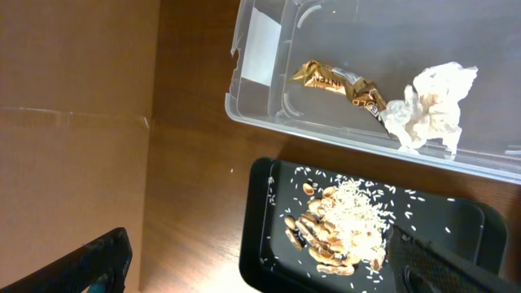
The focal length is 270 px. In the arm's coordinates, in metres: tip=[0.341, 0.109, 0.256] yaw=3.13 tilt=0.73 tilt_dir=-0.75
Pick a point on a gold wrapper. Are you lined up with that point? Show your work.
Gold wrapper: at (338, 81)
Going straight down, the gripper lands at: (381, 177)
Gap right in the image ≈ -0.041 m
Gap up in the image ≈ 0.113 m
Image right, in the arm's axes = (cos(yaw), sin(yaw)) = (cos(3.13), sin(3.13)) = (-1.000, 0.012)
Image up, in the arm's axes = (-sin(yaw), cos(yaw)) = (-0.012, -1.000)
Move = gap right × image right + gap up × image up = -0.041 × (-1.000, 0.012) + 0.113 × (-0.012, -1.000) = (0.040, -0.113) m
Target = tip + move = (0.341, 0.109) + (0.040, -0.113) = (0.381, -0.004) m
Length of the move = √(0.040² + (-0.113)²) = 0.120 m
Lined up (within 0.02 m)? 0.120 ≥ 0.02, so no
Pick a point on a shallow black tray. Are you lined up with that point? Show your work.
Shallow black tray: at (260, 212)
Going straight down, the gripper lands at: (381, 177)
Gap right in the image ≈ -0.165 m
Gap up in the image ≈ -0.063 m
Image right, in the arm's axes = (cos(yaw), sin(yaw)) = (cos(3.13), sin(3.13)) = (-1.000, 0.012)
Image up, in the arm's axes = (-sin(yaw), cos(yaw)) = (-0.012, -1.000)
Move = gap right × image right + gap up × image up = -0.165 × (-1.000, 0.012) + (-0.063) × (-0.012, -1.000) = (0.166, 0.061) m
Target = tip + move = (0.341, 0.109) + (0.166, 0.061) = (0.507, 0.170) m
Length of the move = √(0.166² + 0.061²) = 0.177 m
Lined up (within 0.02 m)? 0.177 ≥ 0.02, so no
